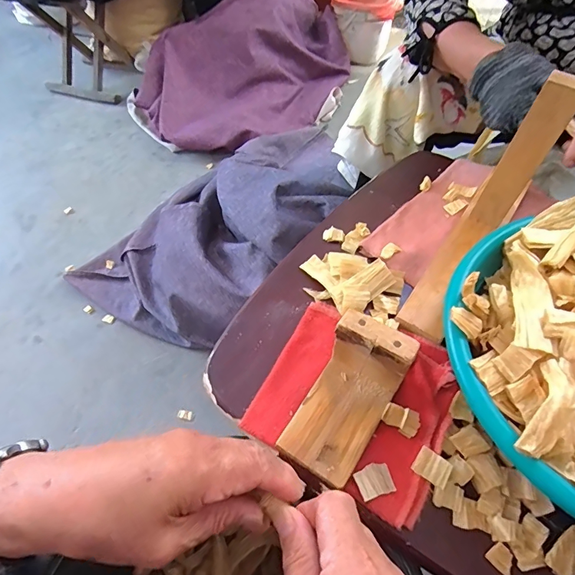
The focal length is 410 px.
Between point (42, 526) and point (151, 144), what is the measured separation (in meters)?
1.25

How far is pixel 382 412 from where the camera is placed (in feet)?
1.09

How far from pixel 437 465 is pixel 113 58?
1.71 meters

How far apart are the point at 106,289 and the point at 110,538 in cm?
81.3

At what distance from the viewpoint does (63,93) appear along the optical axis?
144.8 cm

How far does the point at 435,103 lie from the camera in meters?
0.65

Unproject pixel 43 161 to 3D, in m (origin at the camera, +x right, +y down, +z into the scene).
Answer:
(-0.720, -0.372, 1.199)

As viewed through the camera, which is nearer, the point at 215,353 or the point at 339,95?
the point at 215,353

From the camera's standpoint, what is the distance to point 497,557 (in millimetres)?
289

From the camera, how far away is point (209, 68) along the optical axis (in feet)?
4.28

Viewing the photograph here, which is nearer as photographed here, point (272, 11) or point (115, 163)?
point (115, 163)

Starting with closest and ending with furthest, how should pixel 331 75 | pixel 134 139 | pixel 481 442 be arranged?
1. pixel 481 442
2. pixel 134 139
3. pixel 331 75

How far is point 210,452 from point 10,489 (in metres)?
0.10

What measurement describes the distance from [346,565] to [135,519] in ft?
0.36

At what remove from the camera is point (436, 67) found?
59.9cm

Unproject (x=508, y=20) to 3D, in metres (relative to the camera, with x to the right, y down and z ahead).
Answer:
(0.375, -0.452, 0.689)

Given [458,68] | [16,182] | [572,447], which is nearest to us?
[572,447]

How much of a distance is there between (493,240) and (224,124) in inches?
40.09

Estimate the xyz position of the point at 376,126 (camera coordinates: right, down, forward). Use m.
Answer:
(0.149, -0.269, 0.679)

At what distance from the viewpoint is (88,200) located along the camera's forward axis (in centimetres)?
110.7

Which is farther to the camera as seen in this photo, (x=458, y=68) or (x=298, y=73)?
(x=298, y=73)

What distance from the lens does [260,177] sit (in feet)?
2.53

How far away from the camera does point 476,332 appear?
297mm
